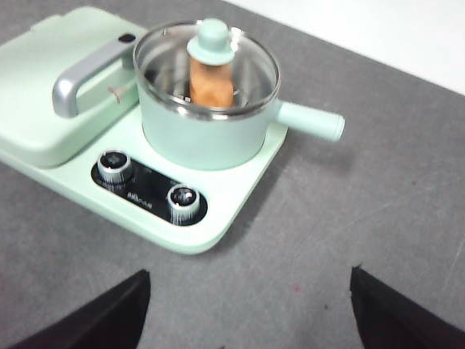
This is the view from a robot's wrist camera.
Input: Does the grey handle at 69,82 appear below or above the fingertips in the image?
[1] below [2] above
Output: [2] above
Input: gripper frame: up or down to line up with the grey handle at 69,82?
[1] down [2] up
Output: [2] up
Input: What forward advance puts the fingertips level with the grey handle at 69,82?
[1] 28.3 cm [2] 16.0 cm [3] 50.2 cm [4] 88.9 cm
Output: [1] 28.3 cm
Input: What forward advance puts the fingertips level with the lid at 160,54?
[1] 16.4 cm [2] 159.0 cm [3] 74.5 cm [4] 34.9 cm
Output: [4] 34.9 cm
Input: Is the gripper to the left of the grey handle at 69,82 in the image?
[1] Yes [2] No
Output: [2] No
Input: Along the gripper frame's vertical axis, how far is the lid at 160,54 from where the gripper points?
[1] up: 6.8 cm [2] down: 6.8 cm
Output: [1] up: 6.8 cm
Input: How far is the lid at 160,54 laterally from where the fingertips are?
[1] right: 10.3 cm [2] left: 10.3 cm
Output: [2] left: 10.3 cm
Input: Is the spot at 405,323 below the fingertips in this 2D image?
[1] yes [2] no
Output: [1] yes
